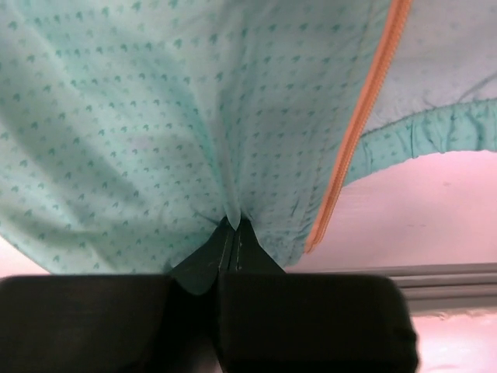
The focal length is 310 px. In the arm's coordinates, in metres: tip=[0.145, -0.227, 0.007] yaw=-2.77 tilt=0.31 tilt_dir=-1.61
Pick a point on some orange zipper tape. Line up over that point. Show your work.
Orange zipper tape: at (390, 26)
Where the gripper would land: (235, 219)
Gap right in the picture ≈ 0.056 m
Gap up in the picture ≈ 0.086 m
Picture right, in the arm's axes = (cos(yaw), sin(yaw)) = (cos(-2.77), sin(-2.77)) = (-0.932, -0.363)
Picture up, in the arm's axes = (-sin(yaw), cos(yaw)) = (0.363, -0.932)
Move = gap right · picture right + gap up · picture up = 0.056 · (-0.932, -0.363) + 0.086 · (0.363, -0.932) = (-0.021, -0.100) m
Target = tip + move = (0.145, -0.227) + (-0.021, -0.100) = (0.124, -0.327) m
Length of the move = √((-0.021)² + (-0.100)²) = 0.102 m
Already lined up (within 0.02 m)? 0.102 ≥ 0.02, so no
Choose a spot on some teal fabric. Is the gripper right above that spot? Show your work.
Teal fabric: at (159, 118)
Where the gripper would land: (235, 219)
Gap right in the picture ≈ -0.029 m
Gap up in the picture ≈ 0.053 m
Picture right, in the arm's axes = (cos(yaw), sin(yaw)) = (cos(-2.77), sin(-2.77)) = (-0.932, -0.363)
Picture up, in the arm's axes = (-sin(yaw), cos(yaw)) = (0.363, -0.932)
Move = gap right · picture right + gap up · picture up = -0.029 · (-0.932, -0.363) + 0.053 · (0.363, -0.932) = (0.046, -0.039) m
Target = tip + move = (0.145, -0.227) + (0.046, -0.039) = (0.191, -0.266) m
Length of the move = √(0.046² + (-0.039)²) = 0.060 m
Lined up (within 0.02 m)? 0.060 ≥ 0.02, so no
